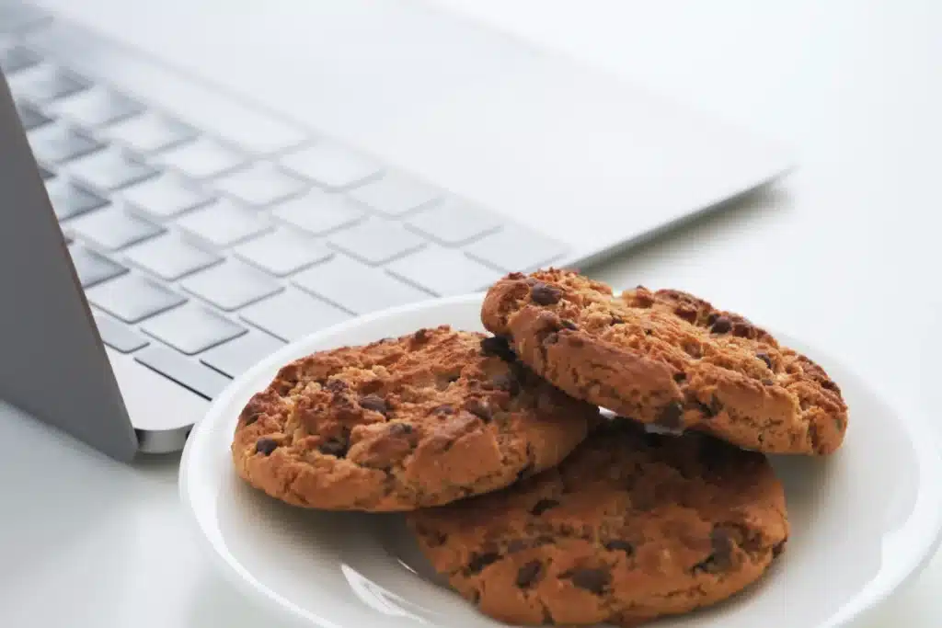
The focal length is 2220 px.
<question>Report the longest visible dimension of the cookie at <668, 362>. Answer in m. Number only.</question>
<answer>0.067</answer>
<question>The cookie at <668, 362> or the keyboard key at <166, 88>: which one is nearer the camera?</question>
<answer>cookie</answer>
